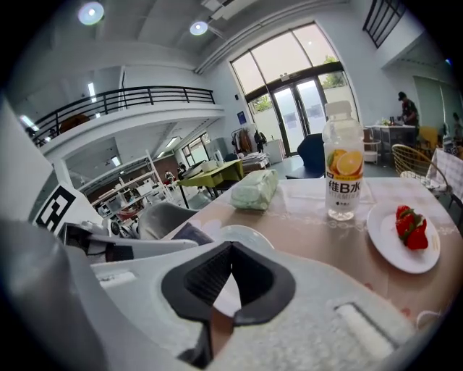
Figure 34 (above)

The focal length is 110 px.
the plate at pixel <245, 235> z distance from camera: 0.7 ft
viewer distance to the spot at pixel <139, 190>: 6.7 ft
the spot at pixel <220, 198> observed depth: 1.4 ft
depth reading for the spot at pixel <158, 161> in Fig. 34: 15.5 ft
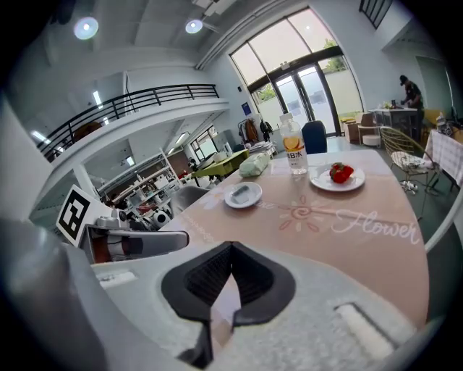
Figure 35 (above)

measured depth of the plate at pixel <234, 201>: 1.1 ft
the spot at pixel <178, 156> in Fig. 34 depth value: 17.0 ft
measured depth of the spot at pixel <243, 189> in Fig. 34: 0.9 ft
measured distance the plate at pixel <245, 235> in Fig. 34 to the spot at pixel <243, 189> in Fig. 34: 0.4 ft
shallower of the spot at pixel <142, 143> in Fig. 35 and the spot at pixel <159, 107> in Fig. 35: the spot at pixel <159, 107> in Fig. 35
